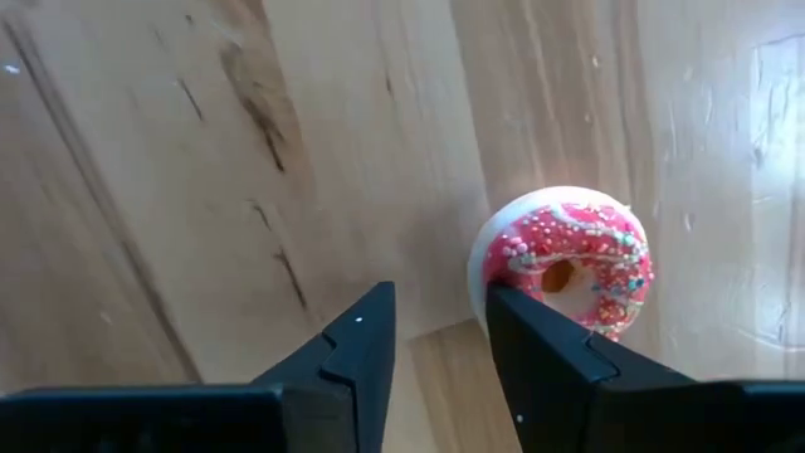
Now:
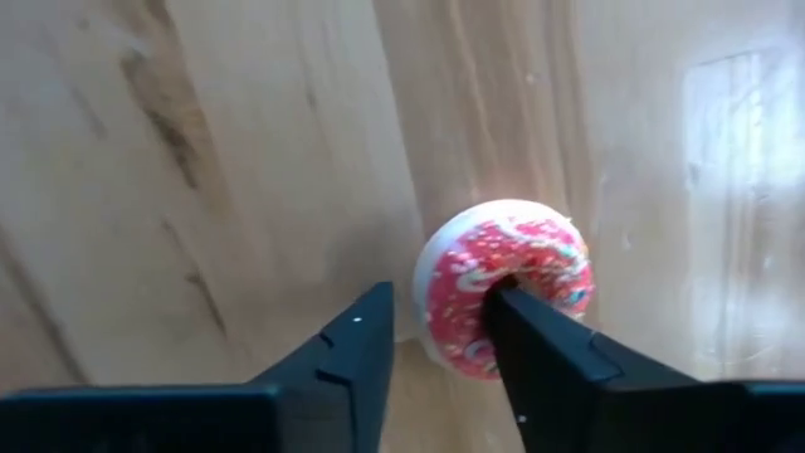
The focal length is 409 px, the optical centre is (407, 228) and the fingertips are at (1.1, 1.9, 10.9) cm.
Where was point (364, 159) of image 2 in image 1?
[435, 143]
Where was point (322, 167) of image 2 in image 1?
[397, 152]
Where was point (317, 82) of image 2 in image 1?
[394, 73]
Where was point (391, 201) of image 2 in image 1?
[459, 185]
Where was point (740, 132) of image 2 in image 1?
out of view
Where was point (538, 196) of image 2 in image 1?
[601, 179]
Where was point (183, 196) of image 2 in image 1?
[271, 179]
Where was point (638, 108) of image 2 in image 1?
[701, 90]
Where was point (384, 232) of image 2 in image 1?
[451, 214]
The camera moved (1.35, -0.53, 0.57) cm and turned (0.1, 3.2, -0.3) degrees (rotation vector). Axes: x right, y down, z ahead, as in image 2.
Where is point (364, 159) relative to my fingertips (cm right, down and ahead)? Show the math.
Match in image 1: (435, 143)
Lens distortion: small
With the camera's turn undone = (435, 143) rotated by (-0.1, -3.2, 0.3) degrees = (413, 144)
Disparity in x = 413 - 364 = 49 px
Pixels from centre = 413 - 407 = 6 px
Depth = (focal length * move right - pixels from centre * move ahead) / disparity = (409 * 1.35 - 6 * 0.57) / 49 = (552.15 - 3.42) / 49 = 548.73 / 49 = 11.2 cm
Right of the camera = (x - centre x) * depth / focal length = (364 - 407) * 11.2 / 409 = -1.2 cm
Down from the camera = (y - centre y) * depth / focal length = (159 - 228) * 11.2 / 409 = -1.9 cm
Offset = (right, down, depth) - fingertips = (-1.2, -1.9, 11.2) - (1.1, 1.9, 10.9) = (-2.3, -3.8, 0.3) cm
Would the fingertips close on that exact spot? no
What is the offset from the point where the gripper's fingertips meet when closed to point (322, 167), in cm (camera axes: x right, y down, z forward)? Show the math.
Match in image 1: (397, 152)
Lens distortion: small
With the camera's turn undone = (397, 152) rotated by (-0.1, -3.2, 0.3) degrees = (374, 152)
Disparity in x = 374 - 322 = 52 px
Pixels from centre = 374 - 407 = -33 px
Depth = (focal length * move right - pixels from centre * move ahead) / disparity = (409 * 1.35 - (-33) * 0.57) / 52 = (552.15 - (-18.81)) / 52 = 570.96 / 52 = 11.0 cm
Right of the camera = (x - centre x) * depth / focal length = (322 - 407) * 11.0 / 409 = -2.3 cm
Down from the camera = (y - centre y) * depth / focal length = (167 - 228) * 11.0 / 409 = -1.6 cm
Offset = (right, down, depth) - fingertips = (-2.3, -1.6, 11.0) - (1.1, 1.9, 10.9) = (-3.4, -3.5, 0.1) cm
Would the fingertips close on that exact spot? no
